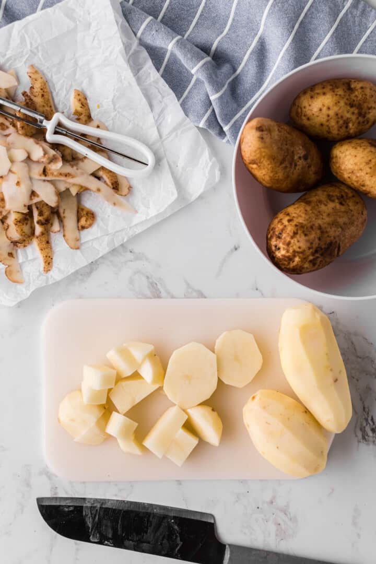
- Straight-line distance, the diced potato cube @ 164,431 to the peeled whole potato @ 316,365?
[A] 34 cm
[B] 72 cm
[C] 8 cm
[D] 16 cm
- D
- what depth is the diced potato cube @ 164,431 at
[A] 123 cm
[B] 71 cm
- B
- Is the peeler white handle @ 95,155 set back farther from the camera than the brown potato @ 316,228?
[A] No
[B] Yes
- B
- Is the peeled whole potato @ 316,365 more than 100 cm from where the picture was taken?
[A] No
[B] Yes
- A
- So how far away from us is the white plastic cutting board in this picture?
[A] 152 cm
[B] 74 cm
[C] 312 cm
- B
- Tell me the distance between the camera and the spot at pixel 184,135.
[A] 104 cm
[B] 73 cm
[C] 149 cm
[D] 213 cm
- B
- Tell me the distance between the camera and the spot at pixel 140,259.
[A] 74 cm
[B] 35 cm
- A
